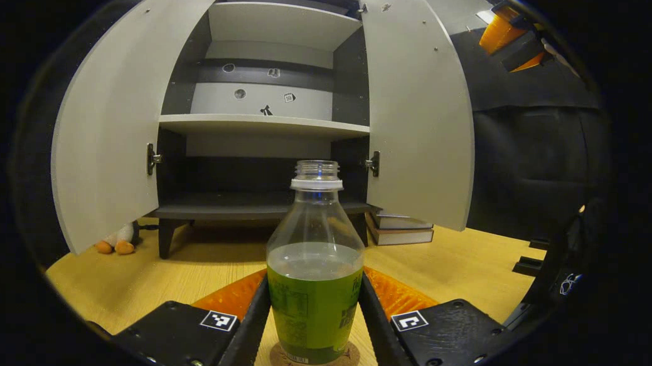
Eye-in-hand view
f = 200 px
the spot at pixel (x=162, y=234) range from camera = 282 mm
distance camera to the spot at pixel (x=166, y=279) = 230 mm
viewer distance to the spot at pixel (x=408, y=51) = 293 mm
